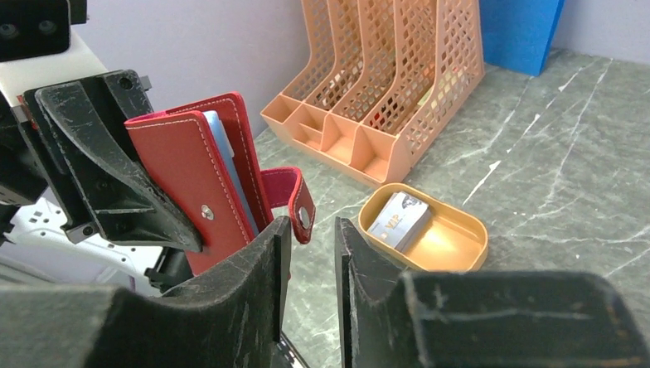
real distance the surface at (181, 8) to the surface at (23, 225)	45.3 centimetres
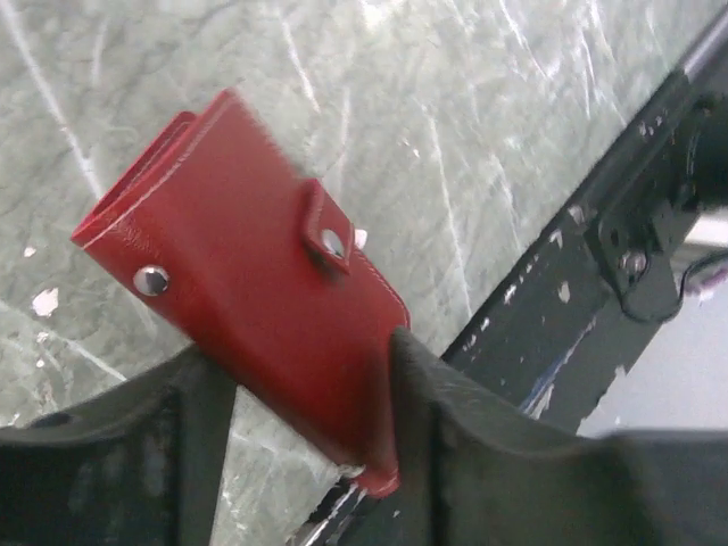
real distance the surface at (371, 182) to the surface at (225, 120)	7.9 centimetres
